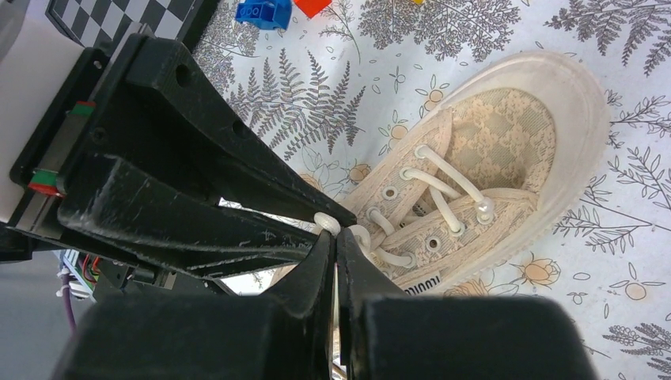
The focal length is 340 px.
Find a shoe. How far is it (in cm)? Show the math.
Location: (499, 153)
Opposite edges: (430, 112), (541, 234)
Size in the image = √((541 - 430)² + (234 - 112)²) = 165 px
Physical size ≈ 9.2 cm
Distance = focal length · physical size / size in the image = 340 · 9.2 / 165 = 19.0 cm
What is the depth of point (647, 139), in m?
0.194
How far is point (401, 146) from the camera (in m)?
0.205
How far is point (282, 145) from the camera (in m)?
0.310
